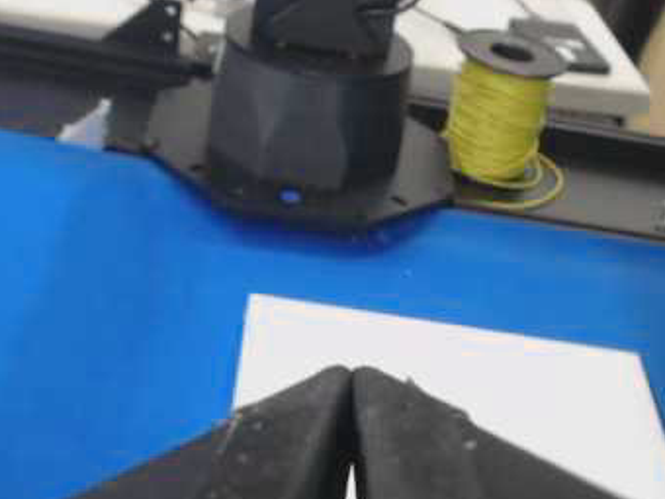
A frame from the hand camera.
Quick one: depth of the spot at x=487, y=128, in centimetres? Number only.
84.6
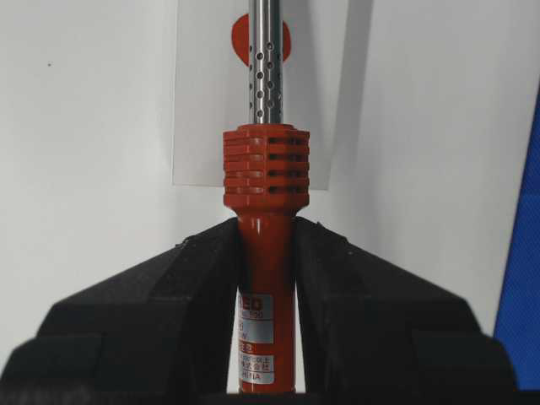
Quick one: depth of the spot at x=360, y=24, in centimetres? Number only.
20.1
